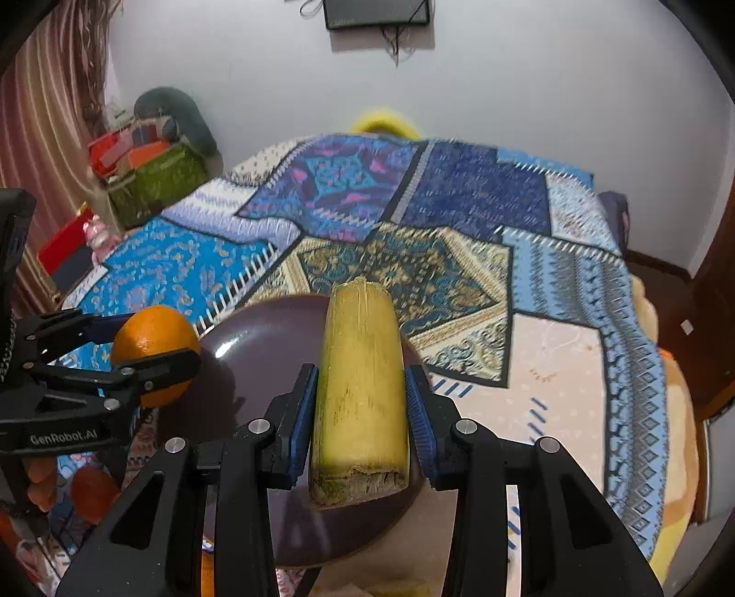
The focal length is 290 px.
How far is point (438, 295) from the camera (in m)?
0.252
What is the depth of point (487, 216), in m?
0.312
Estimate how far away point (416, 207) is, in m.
0.345
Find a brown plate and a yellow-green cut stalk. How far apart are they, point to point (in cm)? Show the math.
Brown plate: pixel (253, 355), depth ≈ 20.2 cm
Yellow-green cut stalk: pixel (361, 428), depth ≈ 8.2 cm
Offset in the image plane ≈ 8.0 cm
Depth offset = 20.2 − 8.2 = 12.0 cm
Total distance = √(offset in the image plane² + depth offset²) = √(8.0² + 12.0²) = 14.4 cm
